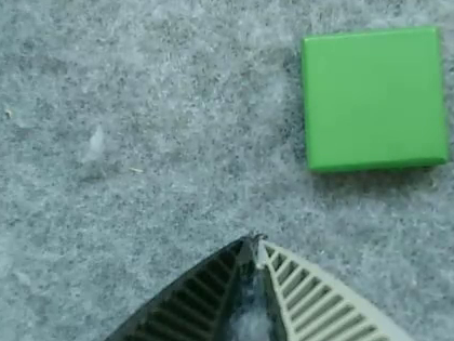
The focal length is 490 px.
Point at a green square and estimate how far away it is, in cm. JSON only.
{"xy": [375, 100], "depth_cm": 12.2}
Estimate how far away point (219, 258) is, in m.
0.12
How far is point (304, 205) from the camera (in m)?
0.13
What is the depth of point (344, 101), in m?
0.12
